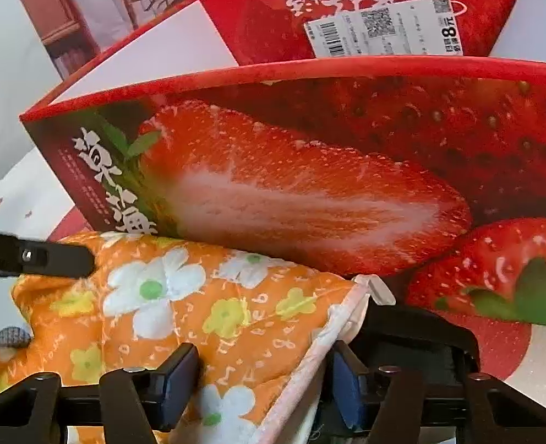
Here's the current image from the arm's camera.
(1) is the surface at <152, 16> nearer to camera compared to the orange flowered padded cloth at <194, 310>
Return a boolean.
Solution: false
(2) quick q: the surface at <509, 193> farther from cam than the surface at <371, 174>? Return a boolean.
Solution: false
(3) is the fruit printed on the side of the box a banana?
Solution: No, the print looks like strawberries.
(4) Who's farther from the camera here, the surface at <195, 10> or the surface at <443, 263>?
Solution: the surface at <195, 10>
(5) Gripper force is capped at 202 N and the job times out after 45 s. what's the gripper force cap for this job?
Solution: The gripper force is capped at 202 N.
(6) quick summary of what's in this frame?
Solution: A gripper is at an orange floral cloth with a black item beside it, in front of a red-rimmed box with a fruit print and a barcode label inside.
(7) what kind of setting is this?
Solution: Indoors, close-up beside an open box
